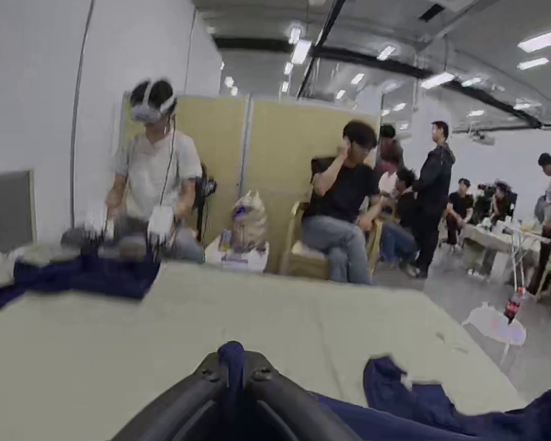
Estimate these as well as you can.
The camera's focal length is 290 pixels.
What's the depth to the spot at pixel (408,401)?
The camera sees the spot at pixel (408,401) at a depth of 21.4 inches.
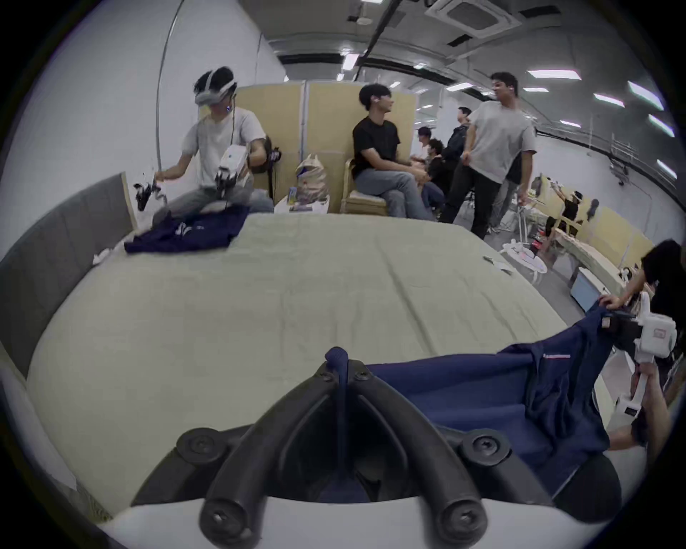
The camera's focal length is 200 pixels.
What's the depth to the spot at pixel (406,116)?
The camera sees the spot at pixel (406,116) at a depth of 53.8 inches.
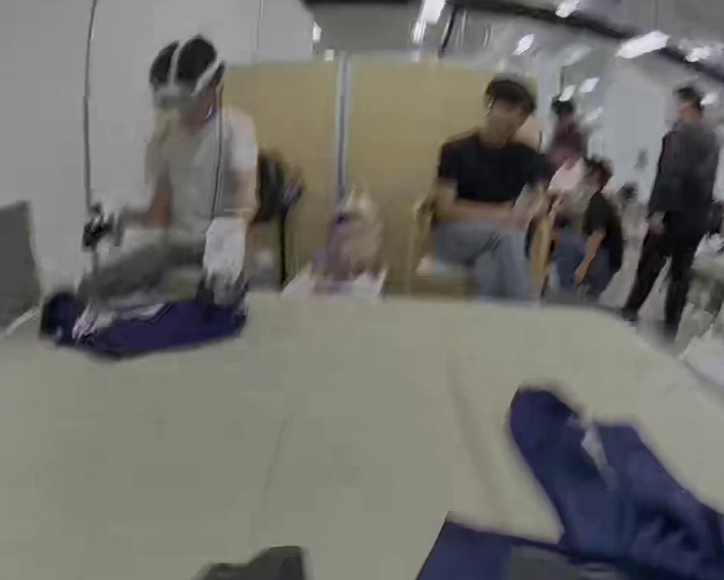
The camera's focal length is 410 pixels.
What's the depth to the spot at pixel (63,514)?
The camera sees the spot at pixel (63,514) at a depth of 15.8 inches.
